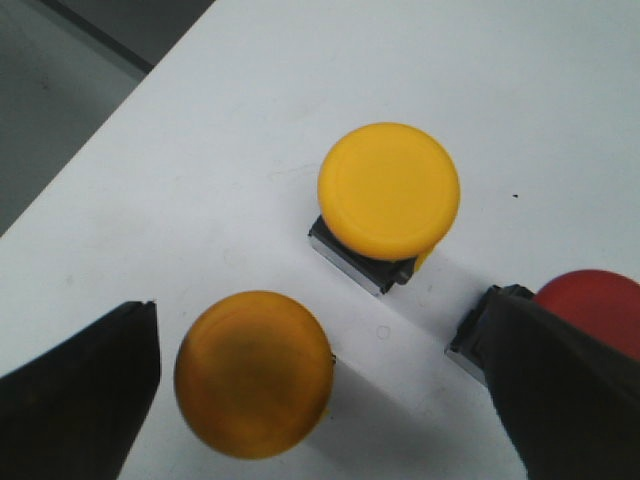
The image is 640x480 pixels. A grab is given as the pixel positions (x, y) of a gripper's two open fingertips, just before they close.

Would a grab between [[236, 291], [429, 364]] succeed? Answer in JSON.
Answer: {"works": false, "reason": "misses"}

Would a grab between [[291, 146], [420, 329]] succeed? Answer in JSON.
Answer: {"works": true}

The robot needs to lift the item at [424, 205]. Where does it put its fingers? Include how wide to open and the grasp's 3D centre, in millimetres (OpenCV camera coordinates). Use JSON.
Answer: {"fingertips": [[289, 180], [468, 254]], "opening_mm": 62, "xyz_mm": [18, 0, 159]}

